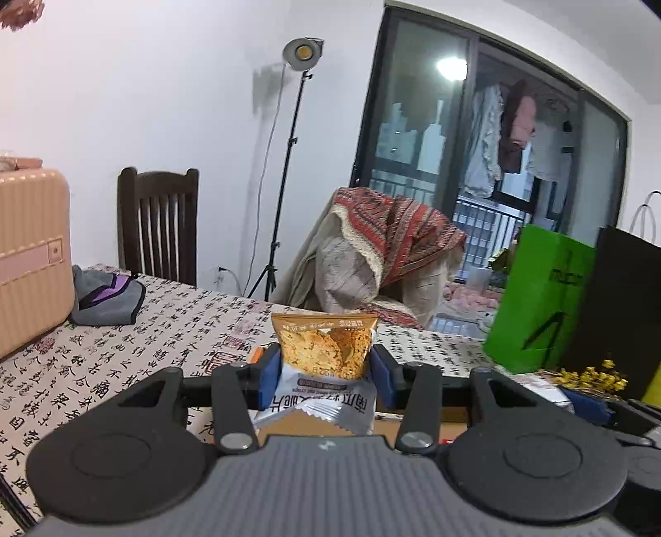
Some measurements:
Operator: I'm checking: the grey-and-purple pouch @ (110, 299) further than 0.23 m from the camera?
Robot: yes
Operator: Which of the two, the surface at (186, 356) or the surface at (426, 316), is further from the camera? Reply in plain English.
Robot: It's the surface at (426, 316).
Operator: What's the distance to the surface at (472, 214) from the camera position? Reply in plain English.
Robot: Looks like 3.330 m.
Operator: What's the camera's distance to the surface at (450, 202)? Reply in plain English.
Robot: The surface at (450, 202) sits about 1.860 m away.
Operator: Need depth of the surface at (85, 315) from the camera. Reply in plain English.
Robot: The camera is 0.371 m from the surface at (85, 315).
Operator: Is the distance from the camera to the surface at (455, 72) greater than the distance to the surface at (339, 209)?
Robot: yes
